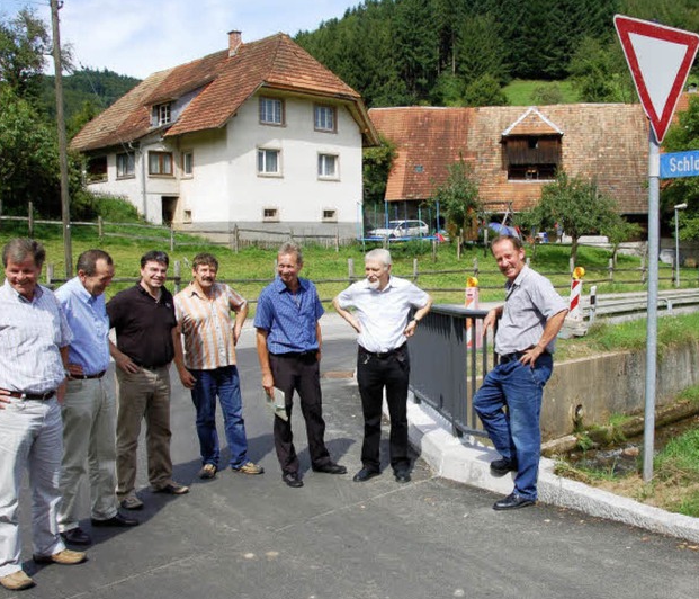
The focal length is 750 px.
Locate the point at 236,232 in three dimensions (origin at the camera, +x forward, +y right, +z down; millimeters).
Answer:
(31417, -4710, -2803)

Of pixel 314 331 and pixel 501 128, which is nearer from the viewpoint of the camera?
pixel 314 331

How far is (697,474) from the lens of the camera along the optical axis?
18.2ft

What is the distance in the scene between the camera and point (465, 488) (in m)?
5.72

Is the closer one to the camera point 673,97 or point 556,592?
point 556,592

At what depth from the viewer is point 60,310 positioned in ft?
15.0

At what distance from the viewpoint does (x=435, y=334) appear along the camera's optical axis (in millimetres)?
7152

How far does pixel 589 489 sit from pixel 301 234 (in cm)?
3085

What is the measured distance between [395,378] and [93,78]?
8018cm

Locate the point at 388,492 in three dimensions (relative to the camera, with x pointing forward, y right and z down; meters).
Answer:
(5.70, 0.30, 1.47)

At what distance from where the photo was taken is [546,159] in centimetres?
4520

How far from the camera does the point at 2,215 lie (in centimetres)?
3096

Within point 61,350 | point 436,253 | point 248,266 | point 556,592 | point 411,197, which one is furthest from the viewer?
point 411,197

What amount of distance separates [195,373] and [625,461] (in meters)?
6.01

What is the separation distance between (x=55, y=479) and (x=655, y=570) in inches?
137

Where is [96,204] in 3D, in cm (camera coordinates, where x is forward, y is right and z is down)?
(3490, -1176, -442)

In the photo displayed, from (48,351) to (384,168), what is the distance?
4246 centimetres

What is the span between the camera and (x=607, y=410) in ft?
38.0

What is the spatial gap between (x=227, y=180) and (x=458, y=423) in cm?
2833

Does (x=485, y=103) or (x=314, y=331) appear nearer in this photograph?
(x=314, y=331)

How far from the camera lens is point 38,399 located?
4.31 metres

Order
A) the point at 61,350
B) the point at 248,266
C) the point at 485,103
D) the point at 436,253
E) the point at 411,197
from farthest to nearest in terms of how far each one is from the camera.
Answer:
the point at 485,103, the point at 411,197, the point at 436,253, the point at 248,266, the point at 61,350

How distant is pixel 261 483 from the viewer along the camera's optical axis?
6.03 m
